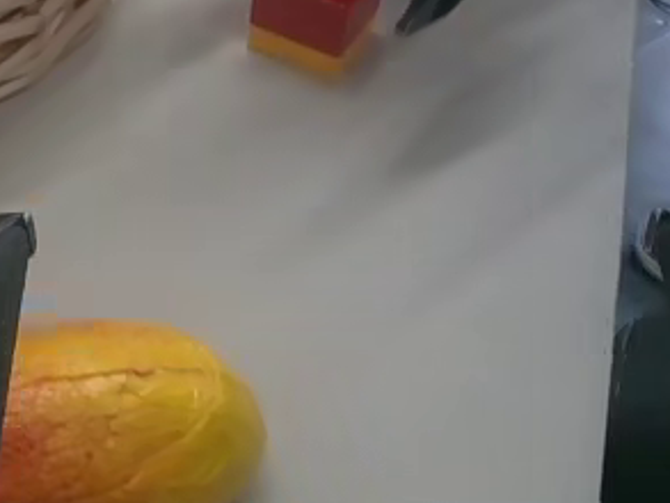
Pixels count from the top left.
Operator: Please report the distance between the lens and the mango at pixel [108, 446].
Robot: 15.2 cm
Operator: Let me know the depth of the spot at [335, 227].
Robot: 23.9 cm
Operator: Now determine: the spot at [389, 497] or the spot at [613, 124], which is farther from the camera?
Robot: The spot at [613, 124]
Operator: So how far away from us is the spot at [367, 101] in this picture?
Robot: 27.0 cm
